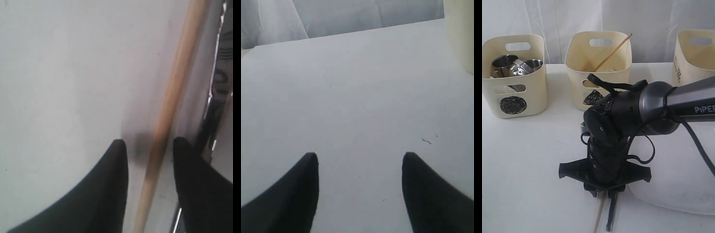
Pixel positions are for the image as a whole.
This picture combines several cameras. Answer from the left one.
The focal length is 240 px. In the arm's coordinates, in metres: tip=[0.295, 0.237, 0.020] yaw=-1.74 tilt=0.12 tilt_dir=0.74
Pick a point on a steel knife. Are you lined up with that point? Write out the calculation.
Steel knife: pixel (219, 82)
Where the gripper would land: (150, 163)
Offset right in the image ~ 0.031 m
Offset up in the image ~ 0.045 m
Image right, in the arm's axes = (cos(yaw), sin(yaw)) = (cos(-1.74), sin(-1.74)) = (-0.168, -0.986)
Image up, in the arm's axes = (-sin(yaw), cos(yaw)) = (0.986, -0.168)
Move = offset right * image right + offset up * image up = 0.031 * (-0.168, -0.986) + 0.045 * (0.986, -0.168) = (0.039, -0.038) m
Target = tip + move = (0.295, 0.237) + (0.039, -0.038) = (0.334, 0.199) m
Distance to move = sqrt(0.039**2 + (-0.038)**2) = 0.054 m
Lined up (within 0.02 m)? 0.054 >= 0.02, so no
